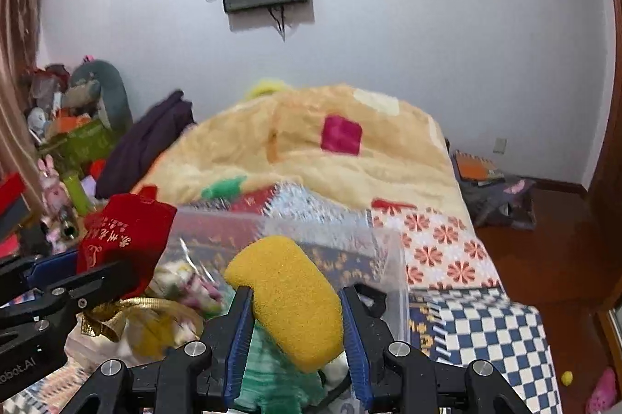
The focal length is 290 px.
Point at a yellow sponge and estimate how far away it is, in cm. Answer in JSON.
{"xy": [295, 303], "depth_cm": 11.6}
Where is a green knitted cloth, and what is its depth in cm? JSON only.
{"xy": [274, 385], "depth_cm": 14.1}
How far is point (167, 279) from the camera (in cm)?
19.5
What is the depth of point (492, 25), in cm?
84.9
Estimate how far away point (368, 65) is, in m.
1.157
